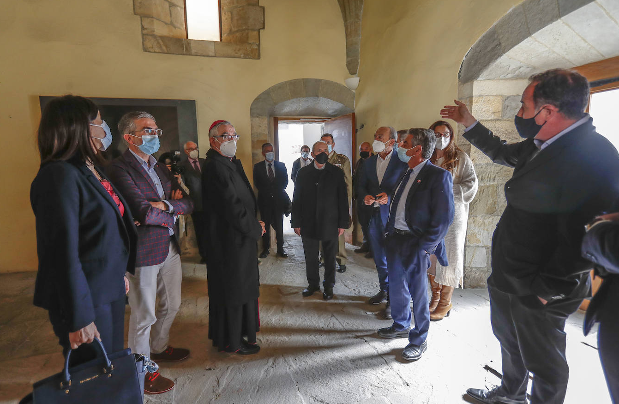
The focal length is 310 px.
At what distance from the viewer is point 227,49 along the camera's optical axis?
4.80 metres

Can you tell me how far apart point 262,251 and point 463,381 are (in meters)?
3.36

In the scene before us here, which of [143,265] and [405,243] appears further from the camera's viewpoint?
[405,243]

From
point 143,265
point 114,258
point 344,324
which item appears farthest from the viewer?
point 344,324

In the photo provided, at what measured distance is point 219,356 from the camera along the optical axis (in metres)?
2.34

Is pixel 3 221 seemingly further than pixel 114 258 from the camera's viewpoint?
Yes

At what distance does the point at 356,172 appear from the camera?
461cm

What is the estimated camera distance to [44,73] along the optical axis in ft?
13.6

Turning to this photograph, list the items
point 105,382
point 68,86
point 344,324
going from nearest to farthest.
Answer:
1. point 105,382
2. point 344,324
3. point 68,86

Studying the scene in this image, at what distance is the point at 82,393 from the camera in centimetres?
111

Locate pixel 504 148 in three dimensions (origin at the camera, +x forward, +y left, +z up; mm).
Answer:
(1844, -1170, 320)

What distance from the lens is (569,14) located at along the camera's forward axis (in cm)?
219

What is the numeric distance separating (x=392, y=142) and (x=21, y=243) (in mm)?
5239

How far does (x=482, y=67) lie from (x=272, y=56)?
10.7ft

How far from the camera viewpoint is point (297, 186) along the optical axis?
337 centimetres

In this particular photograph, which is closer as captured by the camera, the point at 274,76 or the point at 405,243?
the point at 405,243

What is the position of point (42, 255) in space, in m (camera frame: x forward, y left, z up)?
(1.23, 1.08, -0.22)

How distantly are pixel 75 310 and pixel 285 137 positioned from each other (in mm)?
13330

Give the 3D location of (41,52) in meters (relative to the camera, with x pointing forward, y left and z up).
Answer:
(4.10, 3.64, 2.03)

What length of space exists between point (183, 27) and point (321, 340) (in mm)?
5080

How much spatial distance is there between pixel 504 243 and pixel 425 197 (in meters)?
0.68

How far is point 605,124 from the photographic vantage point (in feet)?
8.83

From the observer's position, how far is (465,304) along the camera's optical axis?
3037 millimetres
